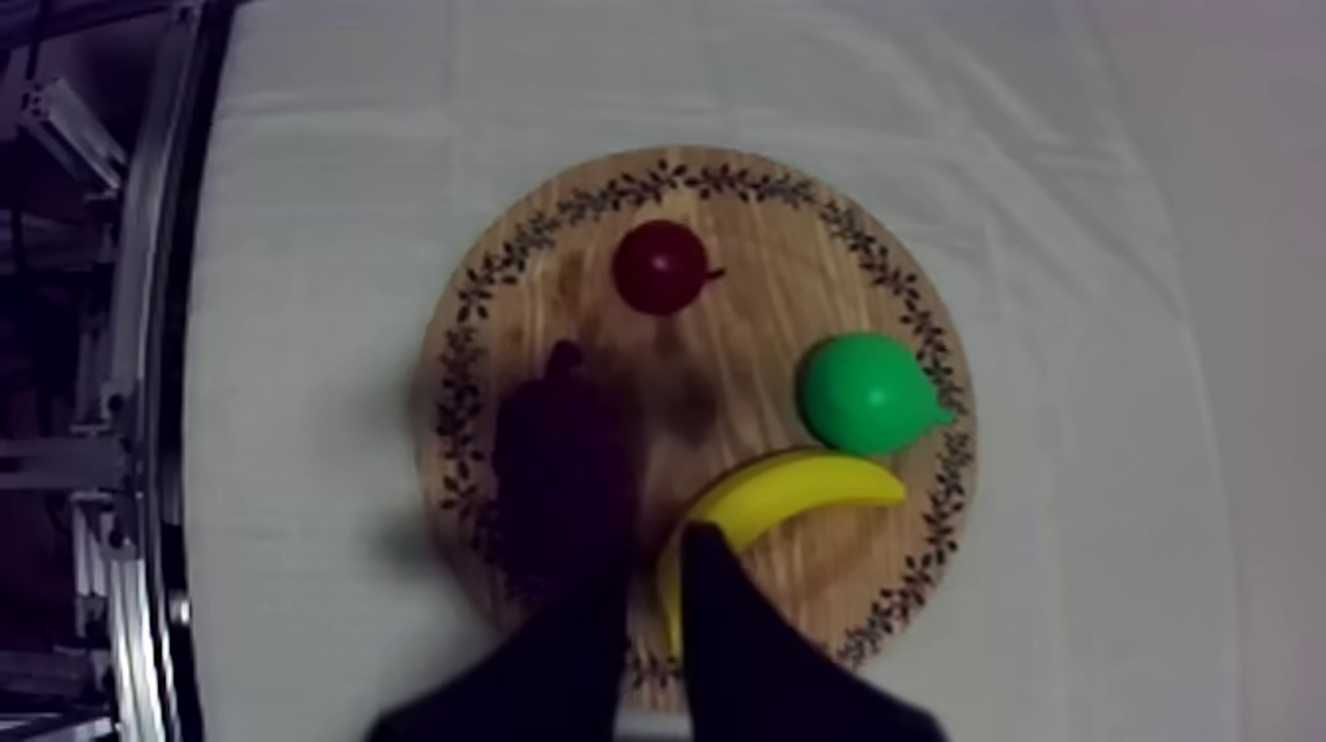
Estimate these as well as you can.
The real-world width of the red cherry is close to 4.6 cm.
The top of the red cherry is 3.9 cm above the work surface.
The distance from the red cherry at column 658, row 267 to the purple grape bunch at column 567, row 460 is 10.4 cm.
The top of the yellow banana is 3.6 cm above the work surface.
